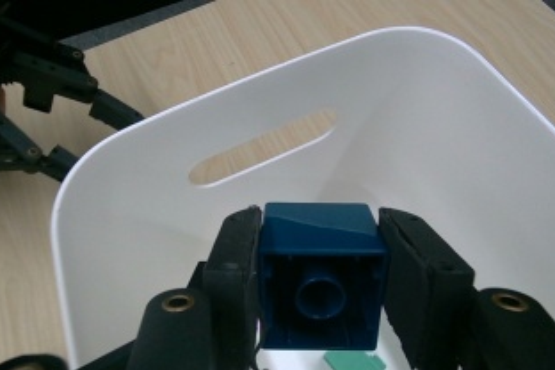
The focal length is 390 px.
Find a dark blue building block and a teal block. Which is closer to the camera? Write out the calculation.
Dark blue building block: pixel (321, 249), depth ≈ 9.3 cm
Teal block: pixel (358, 367), depth ≈ 21.1 cm
Compare the depths: 9.3 < 21.1
Closer: dark blue building block
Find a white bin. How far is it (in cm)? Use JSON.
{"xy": [440, 148], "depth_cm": 20.0}
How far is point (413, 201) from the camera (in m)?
0.248
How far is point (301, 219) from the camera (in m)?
0.108
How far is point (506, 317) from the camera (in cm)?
6.4
